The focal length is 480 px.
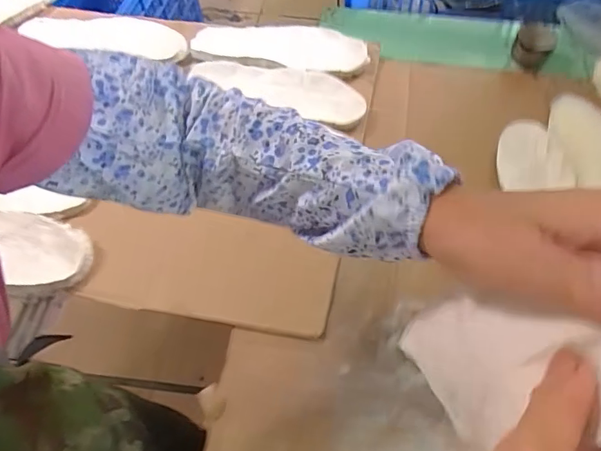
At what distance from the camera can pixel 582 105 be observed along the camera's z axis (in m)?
0.674

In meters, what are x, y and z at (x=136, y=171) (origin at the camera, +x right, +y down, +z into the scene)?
(-0.104, -0.035, 0.311)

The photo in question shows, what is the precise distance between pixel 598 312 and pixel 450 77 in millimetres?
670

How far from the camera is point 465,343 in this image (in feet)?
0.818

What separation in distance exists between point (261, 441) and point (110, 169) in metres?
0.316

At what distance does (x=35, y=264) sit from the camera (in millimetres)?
604

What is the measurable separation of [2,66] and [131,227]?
386 millimetres

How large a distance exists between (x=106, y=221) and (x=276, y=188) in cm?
40.3

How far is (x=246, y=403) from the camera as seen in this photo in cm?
50.5

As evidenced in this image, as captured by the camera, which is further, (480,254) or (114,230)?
(114,230)

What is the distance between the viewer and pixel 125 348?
1155 mm

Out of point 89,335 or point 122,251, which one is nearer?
point 122,251

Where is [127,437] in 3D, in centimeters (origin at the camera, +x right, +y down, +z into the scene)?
(-18.3, 22.6, 52.0)

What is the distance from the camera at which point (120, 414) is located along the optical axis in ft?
1.743

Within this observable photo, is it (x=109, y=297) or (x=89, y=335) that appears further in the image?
(x=89, y=335)

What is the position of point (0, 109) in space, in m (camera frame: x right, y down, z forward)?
(-0.150, -0.058, 0.249)

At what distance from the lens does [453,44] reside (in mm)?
847

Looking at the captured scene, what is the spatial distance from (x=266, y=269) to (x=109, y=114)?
1.017ft

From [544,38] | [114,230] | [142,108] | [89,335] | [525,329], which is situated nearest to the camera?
[525,329]

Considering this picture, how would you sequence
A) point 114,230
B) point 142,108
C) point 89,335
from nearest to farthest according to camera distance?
point 142,108 → point 114,230 → point 89,335

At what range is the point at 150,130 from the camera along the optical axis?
0.303 m

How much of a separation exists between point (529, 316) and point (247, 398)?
0.363m

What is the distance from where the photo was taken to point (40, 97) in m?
0.258
